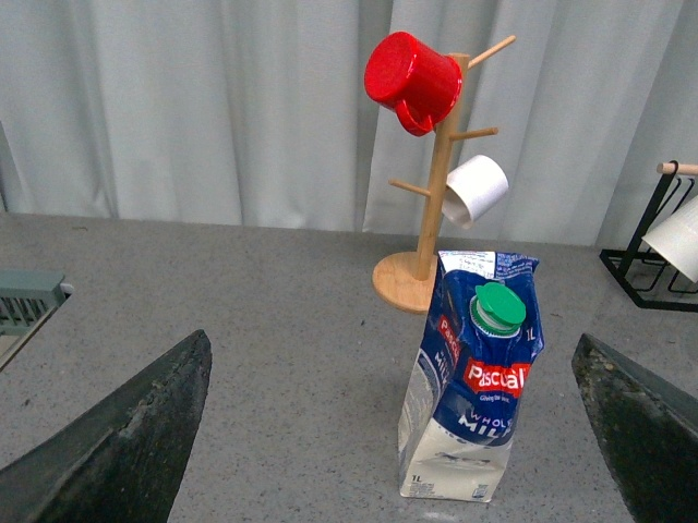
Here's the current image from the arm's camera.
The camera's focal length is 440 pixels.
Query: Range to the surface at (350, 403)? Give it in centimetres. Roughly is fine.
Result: Somewhere near 43 cm.
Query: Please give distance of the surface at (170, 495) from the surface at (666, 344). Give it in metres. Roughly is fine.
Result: roughly 0.61 m
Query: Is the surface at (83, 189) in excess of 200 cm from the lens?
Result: nope
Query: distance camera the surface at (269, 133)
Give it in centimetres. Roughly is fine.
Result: The surface at (269, 133) sits about 63 cm away.
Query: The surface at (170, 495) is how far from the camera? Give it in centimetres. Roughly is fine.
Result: I'd say 8 cm.
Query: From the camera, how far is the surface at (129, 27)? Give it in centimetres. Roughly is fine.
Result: The depth is 55 cm.
